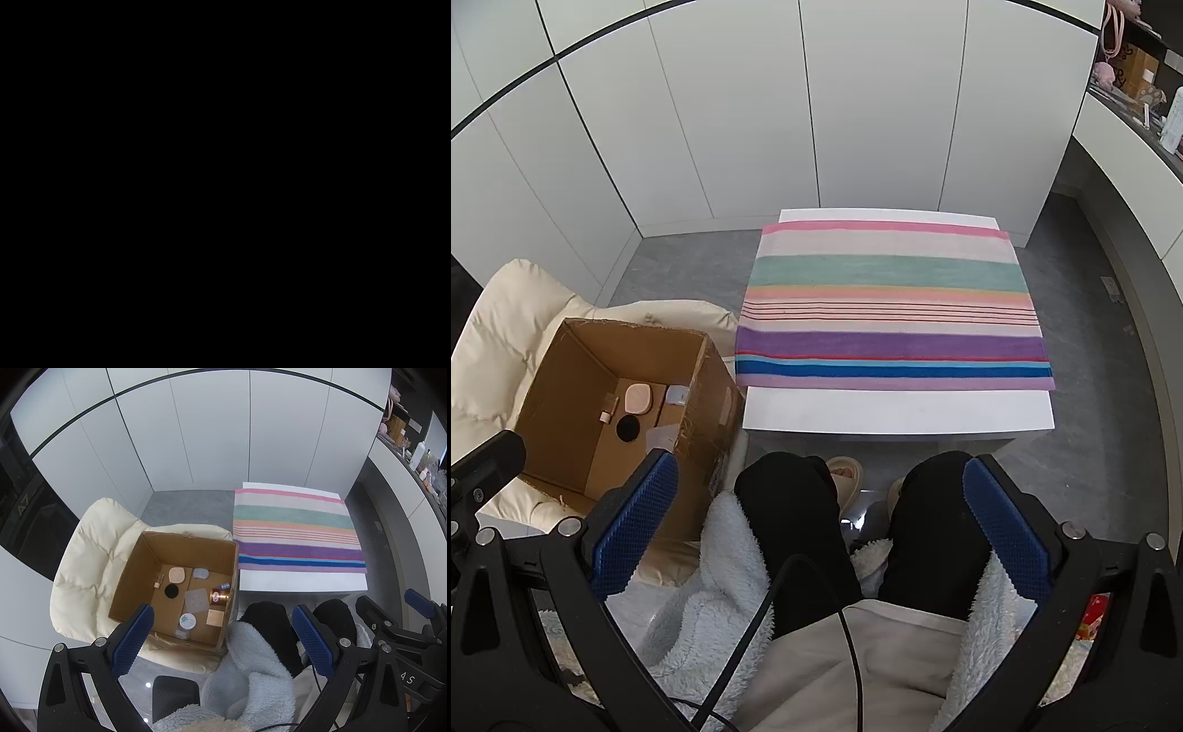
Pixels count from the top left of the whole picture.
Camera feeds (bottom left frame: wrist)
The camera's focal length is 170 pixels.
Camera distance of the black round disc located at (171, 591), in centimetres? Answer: 60.3
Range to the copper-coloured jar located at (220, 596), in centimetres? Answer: 54.8
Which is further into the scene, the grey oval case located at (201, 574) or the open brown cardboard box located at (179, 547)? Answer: grey oval case
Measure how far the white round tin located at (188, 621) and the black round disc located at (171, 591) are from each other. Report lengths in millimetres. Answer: 131
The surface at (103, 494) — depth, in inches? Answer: 34.0
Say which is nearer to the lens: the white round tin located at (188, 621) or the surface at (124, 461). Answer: white round tin located at (188, 621)
